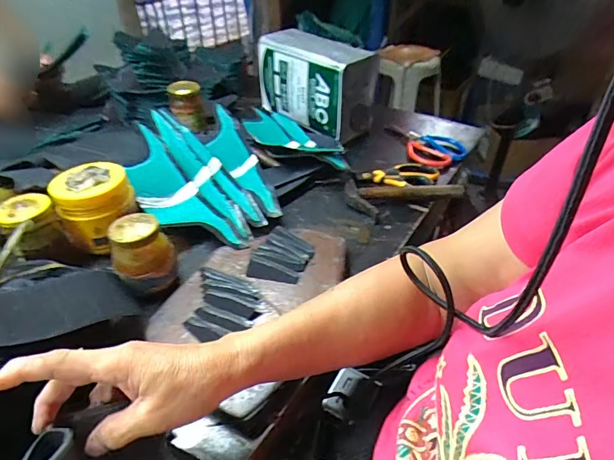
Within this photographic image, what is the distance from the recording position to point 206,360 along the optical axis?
29.9 cm

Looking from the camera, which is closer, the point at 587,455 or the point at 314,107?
the point at 587,455

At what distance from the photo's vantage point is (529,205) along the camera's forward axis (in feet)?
0.888

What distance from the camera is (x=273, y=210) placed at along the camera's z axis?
0.593 metres

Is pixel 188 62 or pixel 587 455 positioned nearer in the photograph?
pixel 587 455

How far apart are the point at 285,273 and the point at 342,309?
169 mm

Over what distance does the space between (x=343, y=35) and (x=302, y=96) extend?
4.064 feet

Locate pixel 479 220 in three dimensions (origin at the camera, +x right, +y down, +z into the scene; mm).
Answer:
(144, -8, 342)

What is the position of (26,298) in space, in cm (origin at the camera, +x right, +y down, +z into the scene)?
(-26.9, 6.6, 39.6)

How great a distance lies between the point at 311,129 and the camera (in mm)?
805

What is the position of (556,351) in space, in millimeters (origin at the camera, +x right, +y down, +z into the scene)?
(121, 59, 200)

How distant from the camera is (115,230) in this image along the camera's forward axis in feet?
1.536

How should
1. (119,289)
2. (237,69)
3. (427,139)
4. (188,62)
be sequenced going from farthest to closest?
(188,62), (237,69), (427,139), (119,289)

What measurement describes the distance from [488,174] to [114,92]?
1.373 meters

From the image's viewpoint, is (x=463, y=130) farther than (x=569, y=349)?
Yes

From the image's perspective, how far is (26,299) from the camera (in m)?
0.393

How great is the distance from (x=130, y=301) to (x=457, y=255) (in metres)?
0.354

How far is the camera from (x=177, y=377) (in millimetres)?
284

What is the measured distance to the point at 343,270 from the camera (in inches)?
20.36

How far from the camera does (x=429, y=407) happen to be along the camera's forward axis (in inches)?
11.96

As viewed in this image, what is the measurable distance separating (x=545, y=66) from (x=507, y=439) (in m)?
1.528

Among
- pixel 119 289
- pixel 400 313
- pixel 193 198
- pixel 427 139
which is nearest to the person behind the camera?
pixel 400 313

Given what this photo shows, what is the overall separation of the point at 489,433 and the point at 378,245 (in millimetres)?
368
